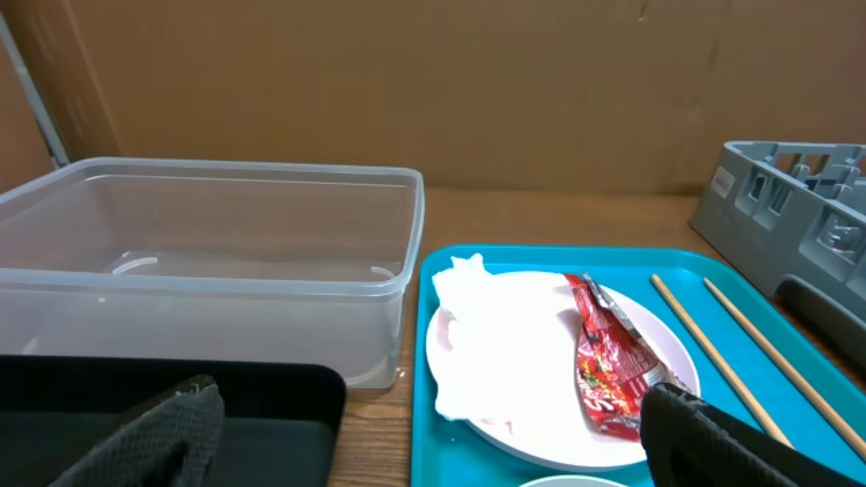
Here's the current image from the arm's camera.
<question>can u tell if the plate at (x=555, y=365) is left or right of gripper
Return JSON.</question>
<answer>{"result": "right"}</answer>
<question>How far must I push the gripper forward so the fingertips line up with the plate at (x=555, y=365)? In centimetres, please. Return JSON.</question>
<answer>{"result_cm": 17.9}</answer>
